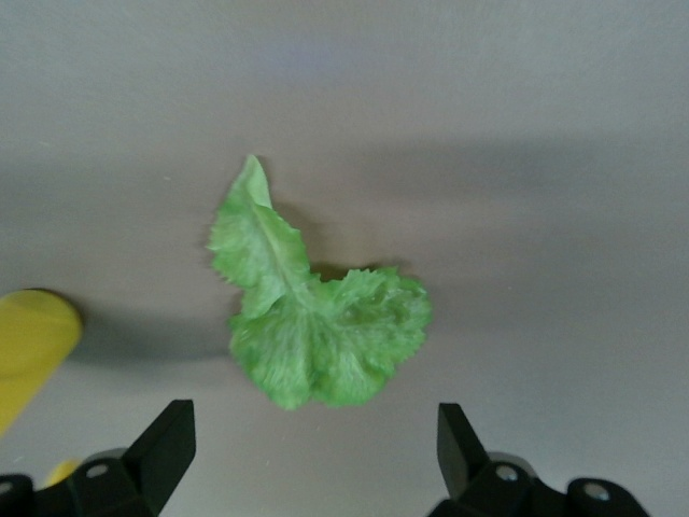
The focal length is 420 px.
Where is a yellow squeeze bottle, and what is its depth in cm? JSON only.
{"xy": [26, 346], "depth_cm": 20.7}
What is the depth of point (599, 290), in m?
0.278
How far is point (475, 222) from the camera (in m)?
0.250
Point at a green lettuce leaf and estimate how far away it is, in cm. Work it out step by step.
Pixel: (313, 322)
Opposite edges: (209, 236), (391, 376)
Span in the image = sqrt((391 - 209)^2 + (376 - 236)^2) = 230 px
Actual span ≈ 14.9 cm
Distance = focal length * actual span / span in the image = 420 * 14.9 / 230 = 27.2 cm
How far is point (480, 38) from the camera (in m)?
0.211
